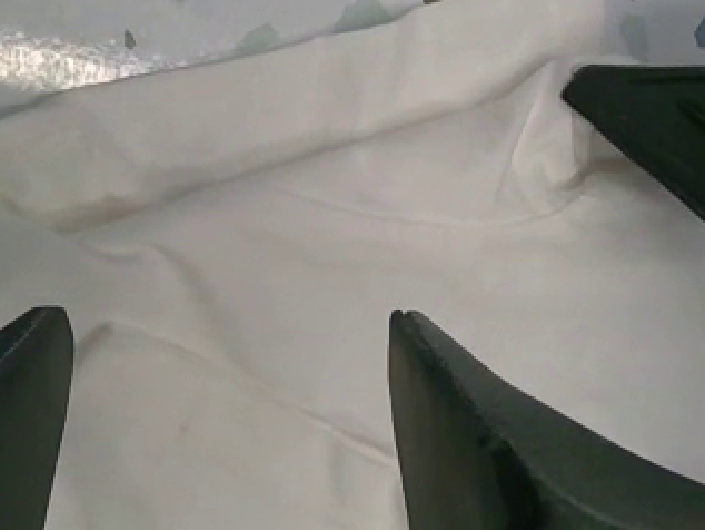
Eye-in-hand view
How far back from the lens is the spot at pixel (34, 437) in inches? Number only.
=> 4.9
Of the spot at pixel (579, 132) and the spot at pixel (85, 141), which lies nearer to the camera?
=> spot at pixel (85, 141)
Depth estimate for the spot at pixel (192, 18), please. Give it in inches. Number only.
=> 9.5
